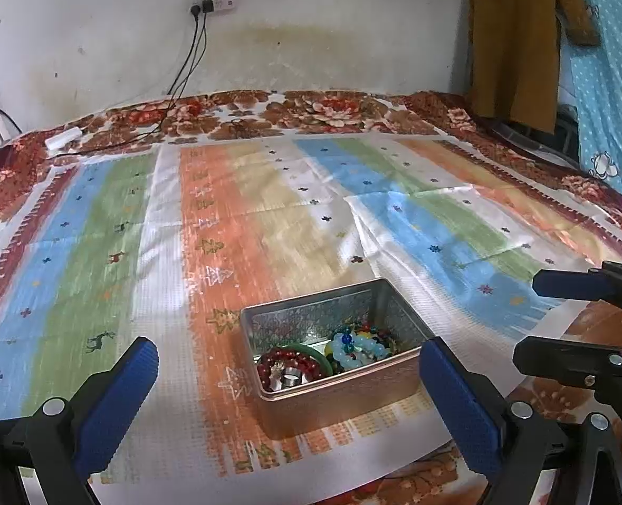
So how far away from us is the spot at pixel (539, 73) in this picture? Reply in plain English.
=> Close to 82.1 centimetres.
So how far away from us is the spot at pixel (153, 144) in this picture? Reply in plain English.
=> Close to 82.8 centimetres.
So how far away from us is the spot at pixel (41, 136) in this picture? Reply in plain English.
=> Close to 80.9 centimetres.
